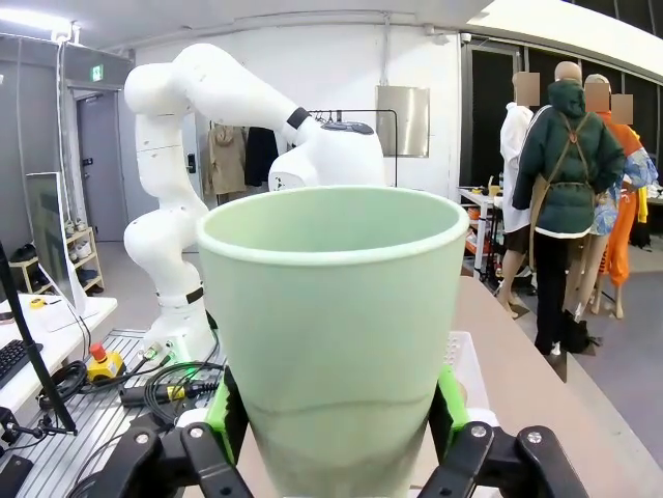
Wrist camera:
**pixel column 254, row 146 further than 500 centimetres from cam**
Nope

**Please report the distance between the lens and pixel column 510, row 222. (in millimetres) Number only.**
2187

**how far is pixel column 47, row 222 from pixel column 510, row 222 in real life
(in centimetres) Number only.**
235.3

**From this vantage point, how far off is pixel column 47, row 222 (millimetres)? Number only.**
828

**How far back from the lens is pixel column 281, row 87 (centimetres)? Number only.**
377.3

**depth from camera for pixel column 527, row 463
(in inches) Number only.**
3.2

